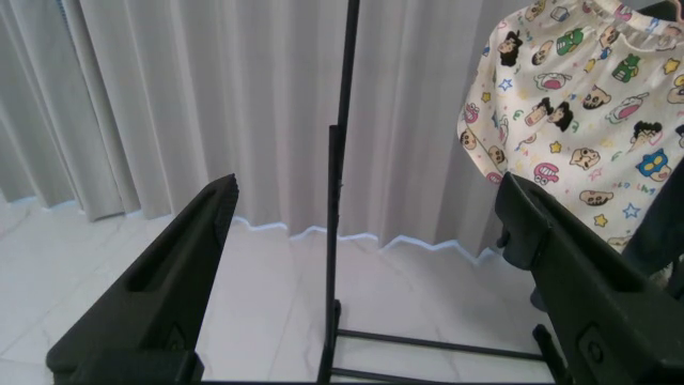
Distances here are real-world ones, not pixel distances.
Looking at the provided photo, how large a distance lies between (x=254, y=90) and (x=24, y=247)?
1.11 m

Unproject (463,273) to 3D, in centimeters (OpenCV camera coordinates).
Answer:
(49.9, 30.8, 140.1)

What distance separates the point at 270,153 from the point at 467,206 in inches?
33.63

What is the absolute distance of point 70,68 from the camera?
4.159 feet

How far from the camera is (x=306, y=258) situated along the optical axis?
1.41 metres

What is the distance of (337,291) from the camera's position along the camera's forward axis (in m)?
1.29

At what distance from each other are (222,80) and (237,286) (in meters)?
0.77

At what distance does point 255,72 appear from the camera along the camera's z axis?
49.42 inches

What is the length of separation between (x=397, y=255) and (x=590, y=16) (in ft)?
3.50

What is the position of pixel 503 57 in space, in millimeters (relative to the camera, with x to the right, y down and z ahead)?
(354, -304, 740)

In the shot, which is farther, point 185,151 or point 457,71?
point 185,151

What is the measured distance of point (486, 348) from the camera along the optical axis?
1.09 m

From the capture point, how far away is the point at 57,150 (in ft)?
4.65

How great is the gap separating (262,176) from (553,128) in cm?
109.2

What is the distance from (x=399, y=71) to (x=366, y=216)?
0.63 m

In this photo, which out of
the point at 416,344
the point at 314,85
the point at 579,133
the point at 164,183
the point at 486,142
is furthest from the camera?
the point at 164,183

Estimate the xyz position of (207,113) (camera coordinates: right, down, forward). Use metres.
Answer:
(-0.513, -0.324, 1.329)

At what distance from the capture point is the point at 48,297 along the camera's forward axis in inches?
45.45

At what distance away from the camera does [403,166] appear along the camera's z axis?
4.585 feet

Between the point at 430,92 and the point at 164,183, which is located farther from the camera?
the point at 164,183

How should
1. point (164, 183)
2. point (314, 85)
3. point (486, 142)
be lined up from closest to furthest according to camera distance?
point (486, 142)
point (314, 85)
point (164, 183)

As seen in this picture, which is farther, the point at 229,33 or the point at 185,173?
the point at 185,173

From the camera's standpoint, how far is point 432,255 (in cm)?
148.4
